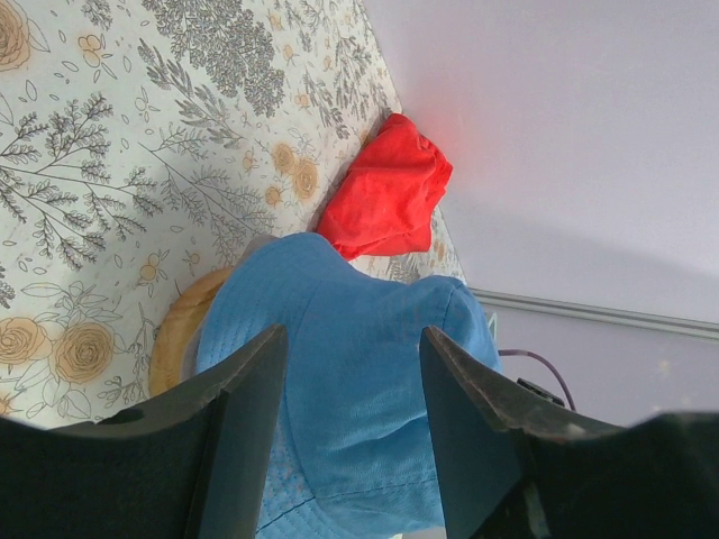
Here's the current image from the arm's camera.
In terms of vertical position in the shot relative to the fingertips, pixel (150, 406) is further down.
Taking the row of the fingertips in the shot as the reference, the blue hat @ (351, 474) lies below it.
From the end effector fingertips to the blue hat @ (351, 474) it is 125 mm.
